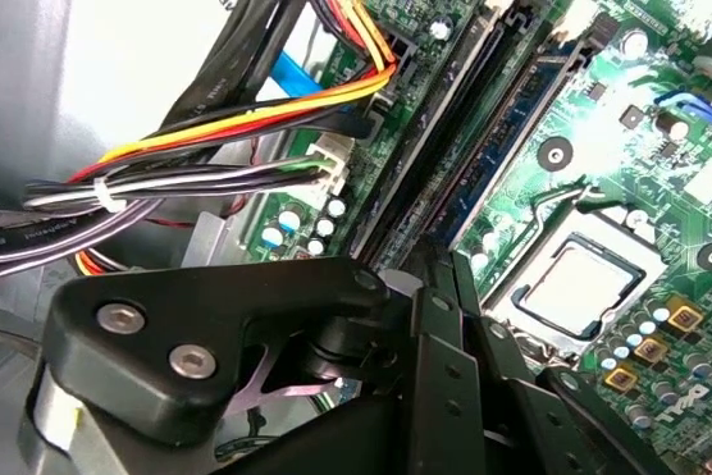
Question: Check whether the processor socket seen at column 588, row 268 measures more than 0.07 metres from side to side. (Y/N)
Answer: N

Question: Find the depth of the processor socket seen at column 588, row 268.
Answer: About 0.191 metres

